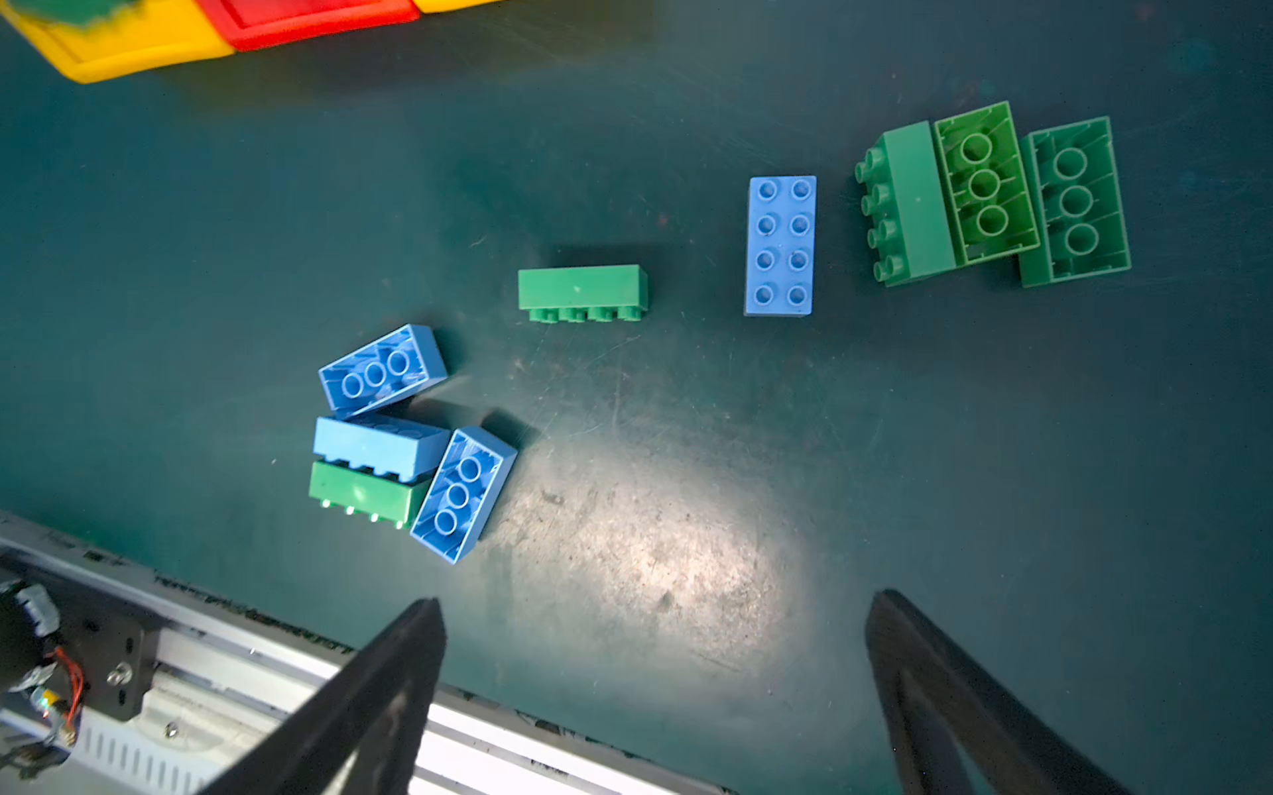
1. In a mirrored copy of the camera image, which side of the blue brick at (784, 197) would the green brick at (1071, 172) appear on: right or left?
Left
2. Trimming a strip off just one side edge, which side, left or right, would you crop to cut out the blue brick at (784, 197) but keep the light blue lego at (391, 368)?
Right
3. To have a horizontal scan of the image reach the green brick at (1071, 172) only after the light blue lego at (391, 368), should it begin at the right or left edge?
Left
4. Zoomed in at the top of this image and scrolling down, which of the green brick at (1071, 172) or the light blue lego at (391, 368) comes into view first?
The green brick
